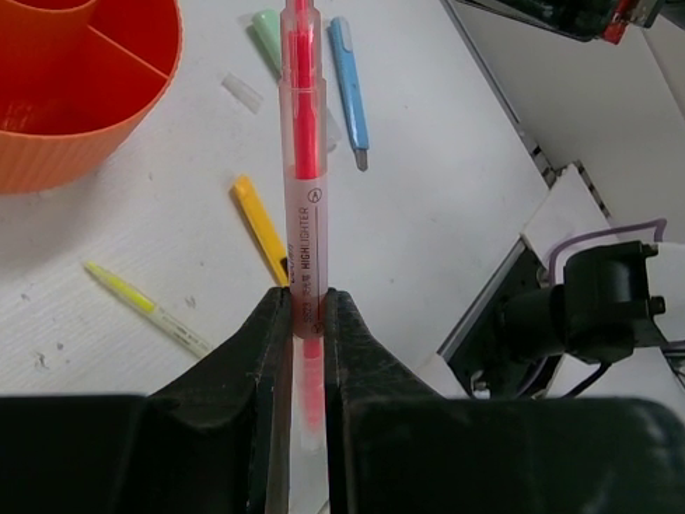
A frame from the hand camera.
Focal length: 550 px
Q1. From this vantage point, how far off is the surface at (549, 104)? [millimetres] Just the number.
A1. 712

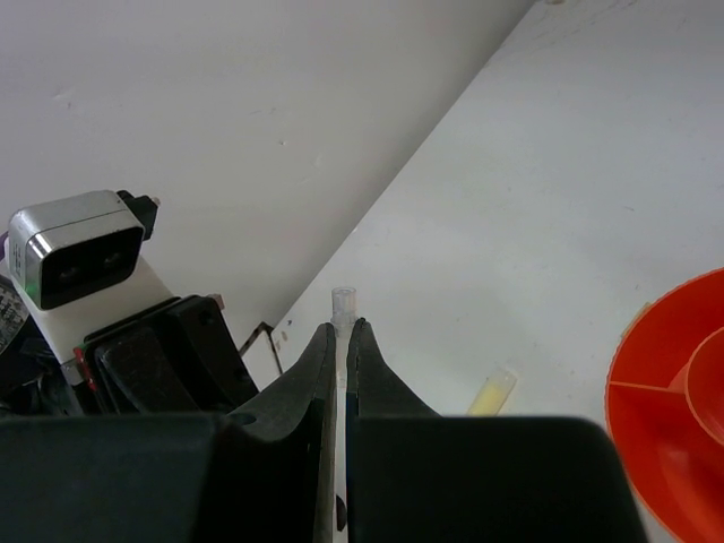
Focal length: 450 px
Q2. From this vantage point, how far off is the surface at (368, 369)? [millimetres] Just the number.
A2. 100

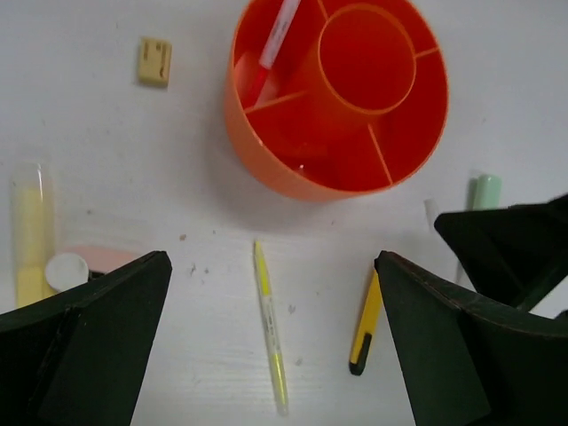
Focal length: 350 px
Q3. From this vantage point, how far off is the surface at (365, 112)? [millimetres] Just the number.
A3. 192

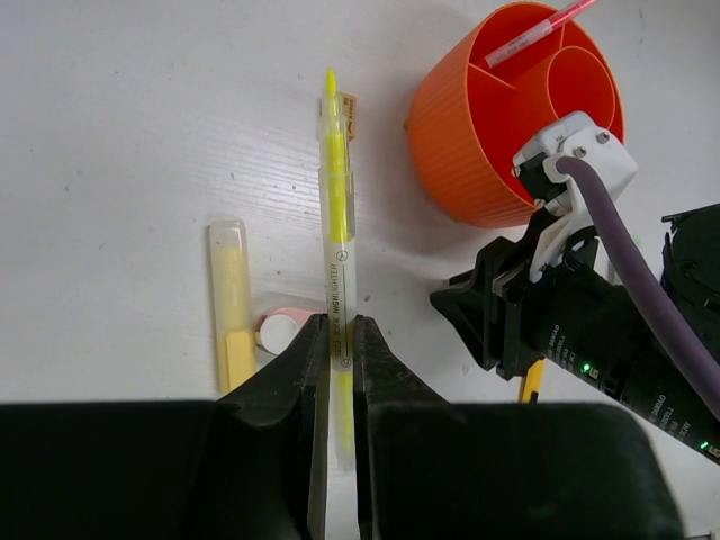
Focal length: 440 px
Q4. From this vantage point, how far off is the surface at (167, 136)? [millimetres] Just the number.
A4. 286

